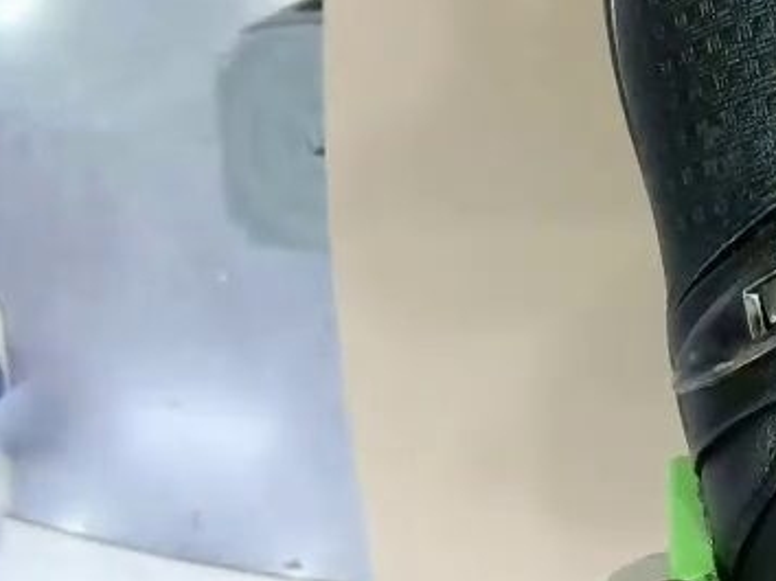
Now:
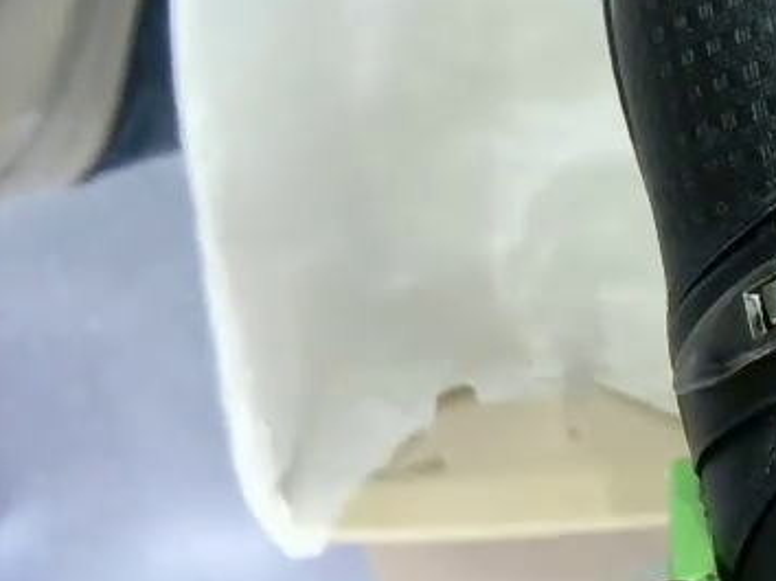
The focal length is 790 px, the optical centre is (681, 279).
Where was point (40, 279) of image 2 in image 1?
[55, 78]
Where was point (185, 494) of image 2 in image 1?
[165, 315]
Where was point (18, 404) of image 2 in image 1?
[11, 210]
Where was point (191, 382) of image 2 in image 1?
[190, 193]
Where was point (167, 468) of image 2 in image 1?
[151, 285]
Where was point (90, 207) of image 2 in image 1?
[118, 5]
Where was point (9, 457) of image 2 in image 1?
out of view
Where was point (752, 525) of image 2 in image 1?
on the gripper
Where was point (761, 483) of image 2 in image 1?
on the gripper
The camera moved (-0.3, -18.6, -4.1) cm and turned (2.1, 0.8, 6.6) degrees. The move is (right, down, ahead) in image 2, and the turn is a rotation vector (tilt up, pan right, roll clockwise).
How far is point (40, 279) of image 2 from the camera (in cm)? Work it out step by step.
In image 1: (55, 78)
Lens distortion: too large to triangulate
Estimated depth: about 109.6 cm
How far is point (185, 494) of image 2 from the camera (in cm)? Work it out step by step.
In image 1: (165, 315)
Lens distortion: too large to triangulate
Estimated depth: about 126.1 cm
